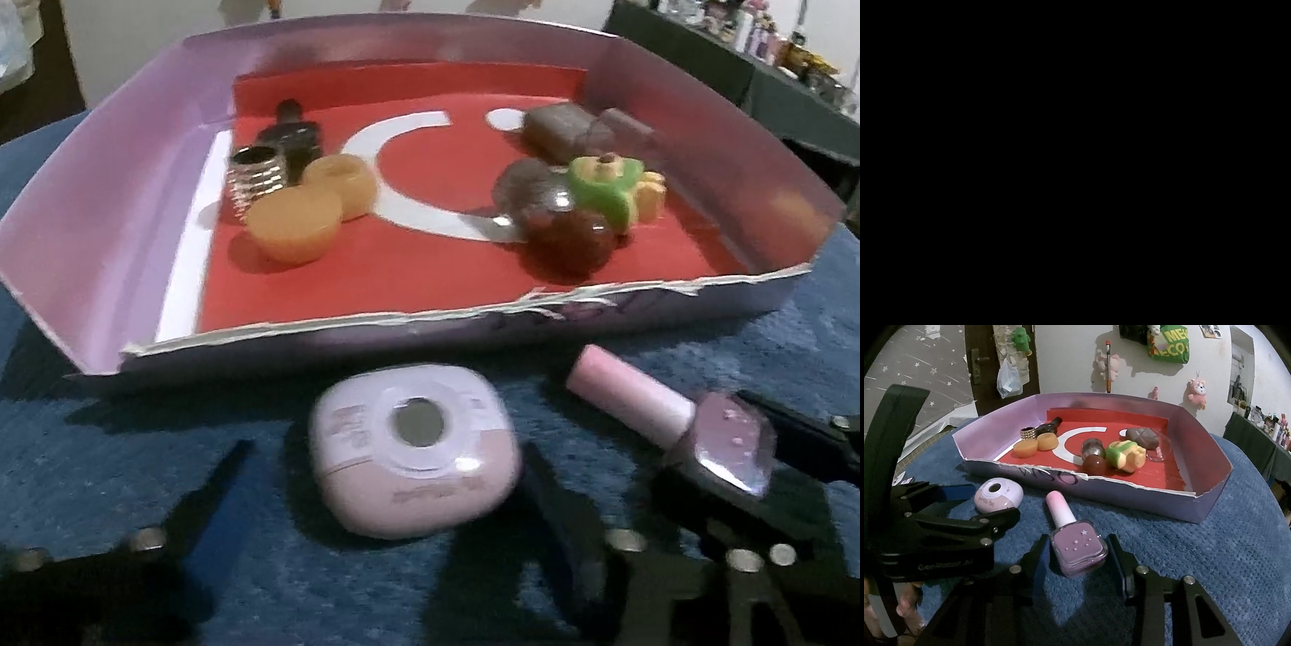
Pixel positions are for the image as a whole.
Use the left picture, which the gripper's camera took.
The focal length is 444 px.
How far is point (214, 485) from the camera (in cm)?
9.0
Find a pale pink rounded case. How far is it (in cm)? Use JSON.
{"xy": [414, 458], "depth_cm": 9.9}
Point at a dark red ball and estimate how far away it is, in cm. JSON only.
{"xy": [573, 239], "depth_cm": 15.7}
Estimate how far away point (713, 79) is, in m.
0.81
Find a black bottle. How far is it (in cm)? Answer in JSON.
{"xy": [290, 127], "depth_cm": 21.1}
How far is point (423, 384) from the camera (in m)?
0.11
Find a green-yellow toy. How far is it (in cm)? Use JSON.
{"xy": [608, 189], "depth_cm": 16.3}
